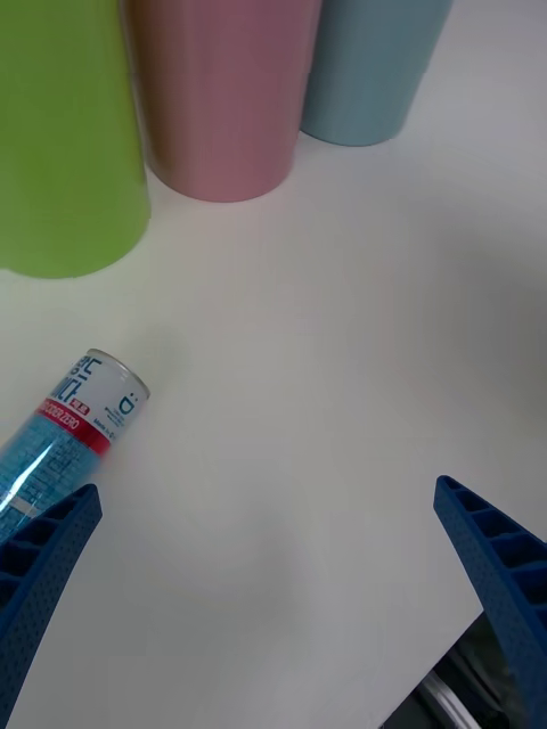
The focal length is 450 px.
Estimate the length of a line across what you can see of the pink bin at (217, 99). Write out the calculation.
Real size ≈ 12.9 cm
Edges: (140, 100), (302, 100)
Size in pixels = 302 − 140 = 162 px
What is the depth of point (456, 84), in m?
0.545
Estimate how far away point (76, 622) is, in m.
0.243
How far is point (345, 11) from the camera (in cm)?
36.7
